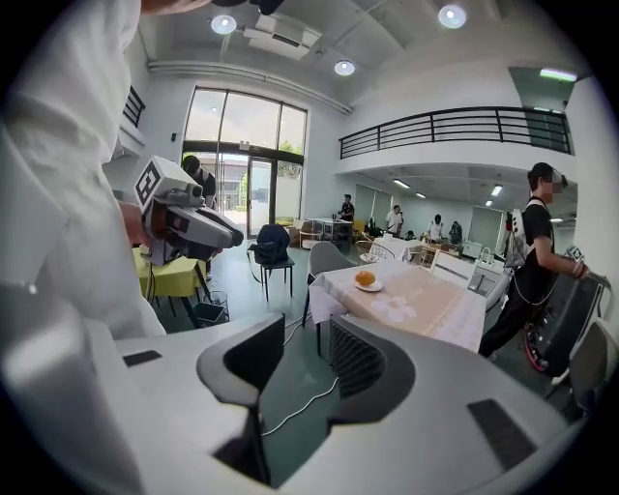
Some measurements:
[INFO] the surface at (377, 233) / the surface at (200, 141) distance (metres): 7.30
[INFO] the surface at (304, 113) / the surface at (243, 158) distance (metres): 2.63
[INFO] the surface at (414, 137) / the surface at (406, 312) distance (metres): 4.10
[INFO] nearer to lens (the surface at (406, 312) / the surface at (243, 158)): surface at (406, 312)
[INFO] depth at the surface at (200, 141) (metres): 2.68
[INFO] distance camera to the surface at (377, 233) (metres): 6.46
